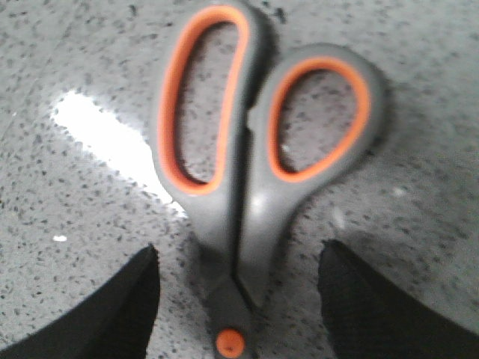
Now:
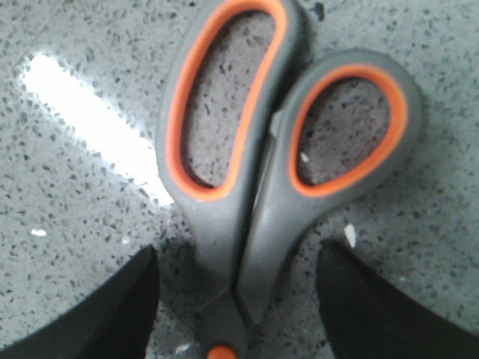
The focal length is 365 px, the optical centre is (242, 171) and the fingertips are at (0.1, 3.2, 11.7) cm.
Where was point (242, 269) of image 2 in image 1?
[239, 255]
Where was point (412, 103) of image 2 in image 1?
[373, 87]
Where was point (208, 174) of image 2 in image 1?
[201, 172]
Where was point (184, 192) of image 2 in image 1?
[178, 189]
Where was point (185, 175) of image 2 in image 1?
[180, 174]
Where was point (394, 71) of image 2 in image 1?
[354, 60]
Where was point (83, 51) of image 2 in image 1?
[82, 76]
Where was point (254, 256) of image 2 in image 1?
[248, 243]
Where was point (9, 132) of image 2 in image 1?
[28, 153]
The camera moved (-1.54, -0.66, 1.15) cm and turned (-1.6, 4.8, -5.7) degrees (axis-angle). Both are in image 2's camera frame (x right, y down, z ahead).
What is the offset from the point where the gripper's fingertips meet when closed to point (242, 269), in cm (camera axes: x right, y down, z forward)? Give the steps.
Match in image 1: (239, 255)
Lens distortion: small
With the camera's turn undone = (239, 255) rotated by (1.6, -4.8, 5.7) degrees = (201, 243)
Shift in x = 201 - 242 = -41 px
Pixels from centre = 201 - 242 = -41 px
Depth = (focal length * move right - pixels from centre * move ahead) / shift = (365 * (-1.54) - (-41) * 1.15) / (-41) = (-562.1 - (-47.15)) / (-41) = -514.95 / (-41) = 12.6 cm
Right of the camera = (x - centre x) * depth / focal length = (242 - 242) * 12.6 / 365 = 0.0 cm
Down from the camera = (y - centre y) * depth / focal length = (269 - 171) * 12.6 / 365 = 3.4 cm
From the fingertips = (right, down, depth) - fingertips = (0.0, 3.4, 12.6) - (0.1, 3.2, 11.7) = (-0.1, 0.2, 0.9) cm
Between the fingers? maybe
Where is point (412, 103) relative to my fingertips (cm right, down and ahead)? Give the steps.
Match in image 1: (373, 87)
Lens distortion: small
With the camera's turn undone = (373, 87) rotated by (1.6, -4.8, 5.7) degrees = (348, 90)
Shift in x = 348 - 412 = -64 px
Pixels from centre = 348 - 242 = 106 px
Depth = (focal length * move right - pixels from centre * move ahead) / shift = (365 * (-1.54) - 106 * 1.15) / (-64) = (-562.1 - 121.9) / (-64) = -684 / (-64) = 10.7 cm
Right of the camera = (x - centre x) * depth / focal length = (412 - 242) * 10.7 / 365 = 5.0 cm
Down from the camera = (y - centre y) * depth / focal length = (103 - 171) * 10.7 / 365 = -2.0 cm
From the fingertips = (right, down, depth) - fingertips = (5.0, -2.0, 10.7) - (0.1, 3.2, 11.7) = (4.9, -5.2, -1.0) cm
Between the fingers? no
